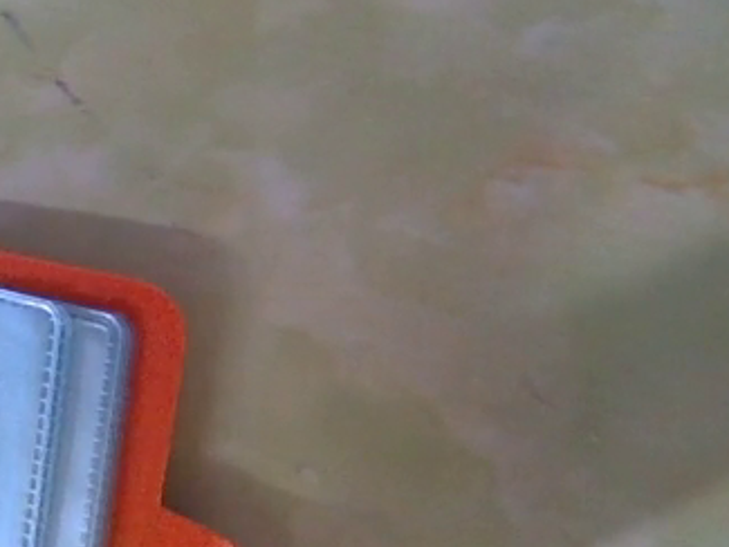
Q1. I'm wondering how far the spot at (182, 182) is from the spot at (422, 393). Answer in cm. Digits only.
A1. 4.5

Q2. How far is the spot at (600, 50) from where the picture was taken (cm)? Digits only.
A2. 12.0

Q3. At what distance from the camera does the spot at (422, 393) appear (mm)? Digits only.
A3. 122

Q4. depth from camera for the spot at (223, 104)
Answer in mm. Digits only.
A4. 124

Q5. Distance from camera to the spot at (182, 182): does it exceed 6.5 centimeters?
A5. yes

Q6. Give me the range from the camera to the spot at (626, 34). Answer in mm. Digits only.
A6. 120

